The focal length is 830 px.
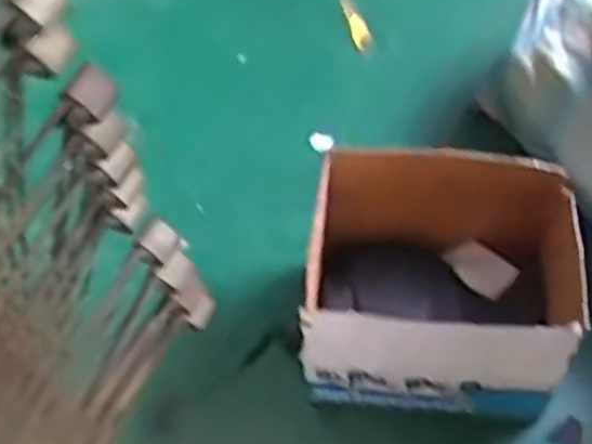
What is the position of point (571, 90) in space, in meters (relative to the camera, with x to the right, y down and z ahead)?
(0.578, -0.276, 1.729)

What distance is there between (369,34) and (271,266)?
826mm

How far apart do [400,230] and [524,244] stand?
242 millimetres

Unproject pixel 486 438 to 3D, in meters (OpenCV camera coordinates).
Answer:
(0.366, 0.415, 1.590)

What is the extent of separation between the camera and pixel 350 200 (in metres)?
1.568

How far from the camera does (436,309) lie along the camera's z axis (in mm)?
1675

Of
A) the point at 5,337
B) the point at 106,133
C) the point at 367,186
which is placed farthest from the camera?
the point at 367,186

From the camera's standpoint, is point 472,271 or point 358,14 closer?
point 472,271

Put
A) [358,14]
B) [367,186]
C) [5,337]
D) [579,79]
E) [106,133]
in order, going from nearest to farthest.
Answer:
1. [106,133]
2. [5,337]
3. [367,186]
4. [579,79]
5. [358,14]

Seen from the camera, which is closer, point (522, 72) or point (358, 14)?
point (522, 72)

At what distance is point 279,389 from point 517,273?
52.1 centimetres

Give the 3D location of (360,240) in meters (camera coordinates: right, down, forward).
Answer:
(0.128, 0.037, 1.641)

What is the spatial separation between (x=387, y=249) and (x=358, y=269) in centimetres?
7.0

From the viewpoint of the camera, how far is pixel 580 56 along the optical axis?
5.636 ft

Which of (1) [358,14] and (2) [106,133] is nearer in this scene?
(2) [106,133]

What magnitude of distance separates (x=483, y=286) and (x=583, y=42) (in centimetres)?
55.5

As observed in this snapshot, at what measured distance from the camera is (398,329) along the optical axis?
4.363 feet

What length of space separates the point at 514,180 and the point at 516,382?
36.3 cm

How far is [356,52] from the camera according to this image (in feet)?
7.497

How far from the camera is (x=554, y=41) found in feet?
5.826

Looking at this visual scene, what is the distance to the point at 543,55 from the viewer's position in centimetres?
177.6

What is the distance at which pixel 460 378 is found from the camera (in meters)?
1.432

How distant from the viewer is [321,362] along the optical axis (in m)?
1.425
